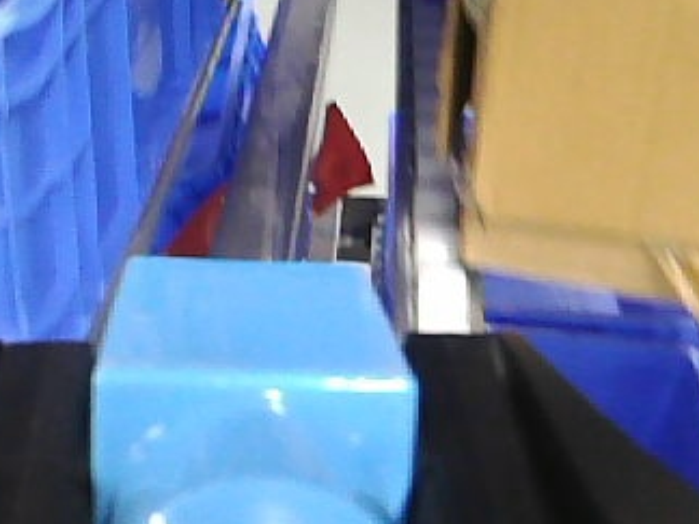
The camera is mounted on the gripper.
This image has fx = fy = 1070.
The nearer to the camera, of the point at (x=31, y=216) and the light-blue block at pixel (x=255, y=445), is the light-blue block at pixel (x=255, y=445).
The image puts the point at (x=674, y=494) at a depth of 0.09m.
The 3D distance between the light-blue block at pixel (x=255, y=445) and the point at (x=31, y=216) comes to 0.31m.
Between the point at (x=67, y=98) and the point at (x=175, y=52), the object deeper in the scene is the point at (x=175, y=52).
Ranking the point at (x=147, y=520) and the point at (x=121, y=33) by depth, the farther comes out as the point at (x=121, y=33).
